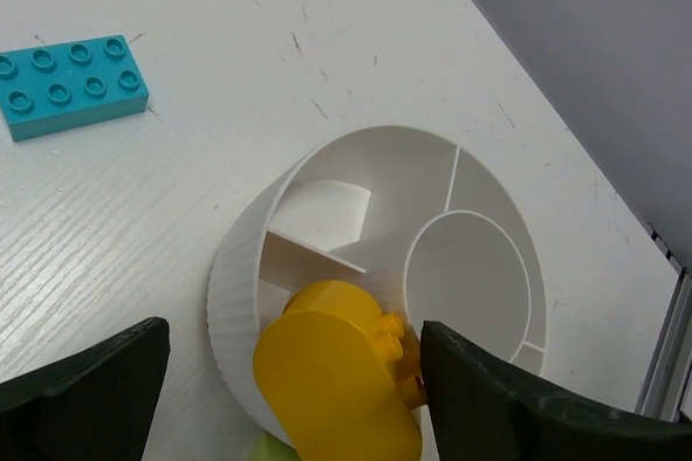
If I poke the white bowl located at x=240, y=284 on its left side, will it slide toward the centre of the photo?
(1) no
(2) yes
2
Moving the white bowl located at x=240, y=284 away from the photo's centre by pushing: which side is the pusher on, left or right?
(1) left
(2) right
2
